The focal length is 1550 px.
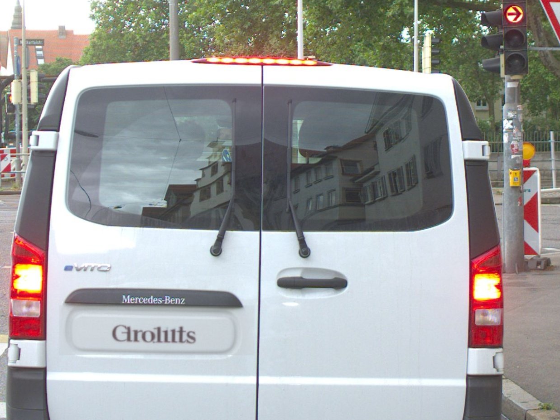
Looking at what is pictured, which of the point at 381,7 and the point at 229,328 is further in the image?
the point at 381,7

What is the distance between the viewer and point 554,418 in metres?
8.58

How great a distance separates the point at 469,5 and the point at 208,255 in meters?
45.1

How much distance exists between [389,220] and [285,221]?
1.23 ft

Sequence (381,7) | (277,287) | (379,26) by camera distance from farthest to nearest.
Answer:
1. (381,7)
2. (379,26)
3. (277,287)

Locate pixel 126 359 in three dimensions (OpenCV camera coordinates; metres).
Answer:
(-0.53, 0.52, 5.40)

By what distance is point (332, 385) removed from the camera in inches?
216

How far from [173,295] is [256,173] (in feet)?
1.69

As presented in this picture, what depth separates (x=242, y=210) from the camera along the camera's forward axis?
543cm

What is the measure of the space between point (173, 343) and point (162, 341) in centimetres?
4

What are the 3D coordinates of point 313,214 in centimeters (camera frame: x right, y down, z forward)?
(12, 2, 548)

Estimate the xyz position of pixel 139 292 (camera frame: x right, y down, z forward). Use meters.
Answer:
(-0.49, 0.29, 5.45)

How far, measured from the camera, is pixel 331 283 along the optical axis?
18.0ft

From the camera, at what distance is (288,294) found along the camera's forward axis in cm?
541

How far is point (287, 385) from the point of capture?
5473 millimetres

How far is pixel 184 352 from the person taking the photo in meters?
5.43

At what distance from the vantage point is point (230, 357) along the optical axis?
5.45m

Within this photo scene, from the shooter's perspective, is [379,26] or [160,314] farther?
[379,26]

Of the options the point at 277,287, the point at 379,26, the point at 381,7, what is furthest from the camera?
the point at 381,7

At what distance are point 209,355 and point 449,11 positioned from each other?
4422cm

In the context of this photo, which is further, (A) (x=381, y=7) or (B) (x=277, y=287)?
(A) (x=381, y=7)

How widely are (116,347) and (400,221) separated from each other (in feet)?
3.57

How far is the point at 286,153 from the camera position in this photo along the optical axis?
17.9 ft
